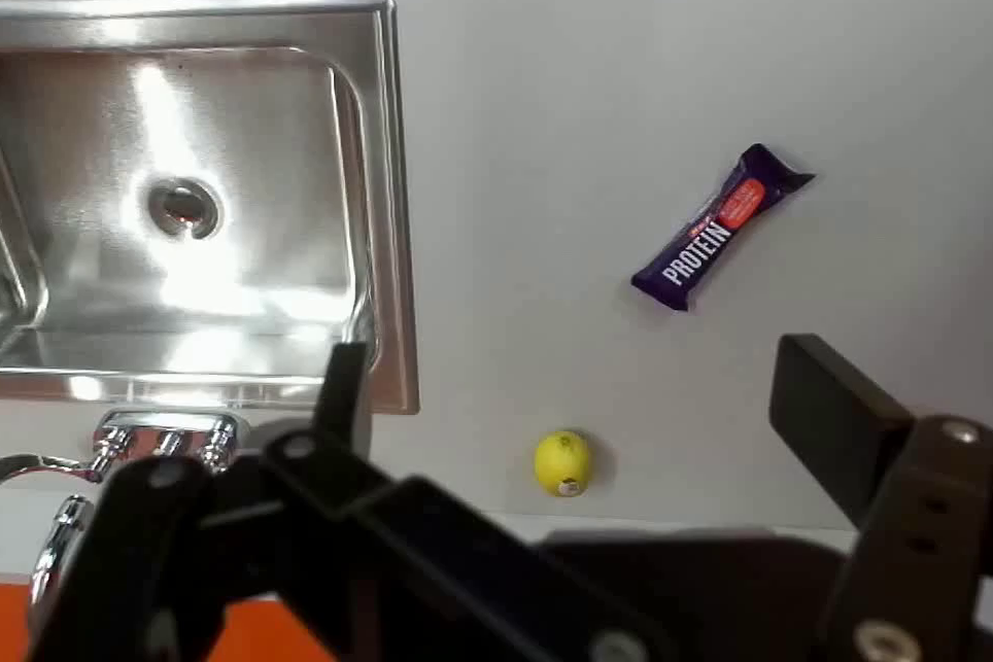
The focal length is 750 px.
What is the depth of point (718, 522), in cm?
72.6
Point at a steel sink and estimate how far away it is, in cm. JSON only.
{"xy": [392, 229], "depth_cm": 59.7}
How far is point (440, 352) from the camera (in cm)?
65.9
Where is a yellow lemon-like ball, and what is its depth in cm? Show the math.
Pixel: (565, 462)
Endpoints: (563, 429), (563, 496)
Size in pixels = 496 − 429 = 67 px
Real size ≈ 6.0 cm
Depth = focal length × real size ÷ size in pixels = 750 × 6.0 ÷ 67 = 67.2 cm
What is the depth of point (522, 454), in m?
0.712
